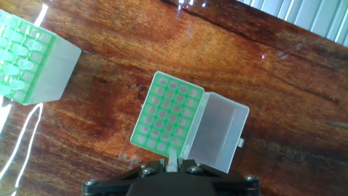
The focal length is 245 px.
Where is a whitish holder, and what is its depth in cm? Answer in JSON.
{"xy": [54, 70], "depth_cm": 44.0}
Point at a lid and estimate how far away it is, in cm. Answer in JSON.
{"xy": [218, 133], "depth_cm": 50.5}
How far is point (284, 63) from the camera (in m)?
0.534
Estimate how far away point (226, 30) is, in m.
0.531
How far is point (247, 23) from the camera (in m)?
0.532
